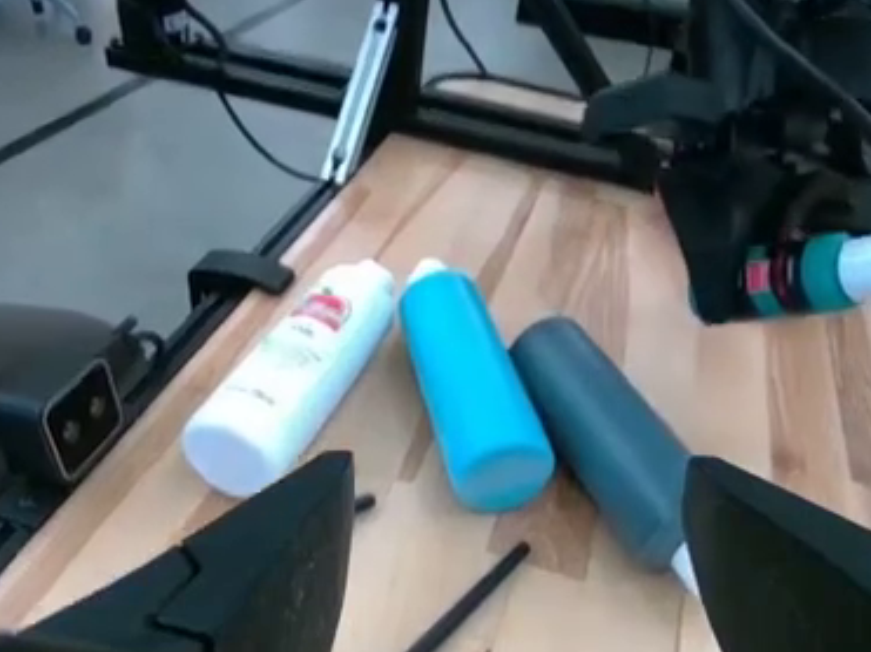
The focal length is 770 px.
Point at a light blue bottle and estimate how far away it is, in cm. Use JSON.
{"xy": [487, 430], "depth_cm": 34.5}
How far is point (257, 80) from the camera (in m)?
0.691
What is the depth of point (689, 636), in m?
0.326
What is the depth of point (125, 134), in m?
2.439
